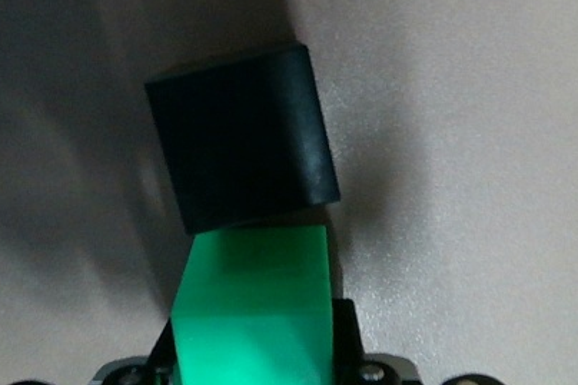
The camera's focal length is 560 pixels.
To grasp the black cube at column 242, row 140, the gripper must open about 37 millimeters.
As far as I can tell, the green cube at column 255, row 334 is 125 millimeters from the camera.
A straight line from the green cube at column 255, row 334 to the black cube at column 242, row 140 would be 44 millimeters long.
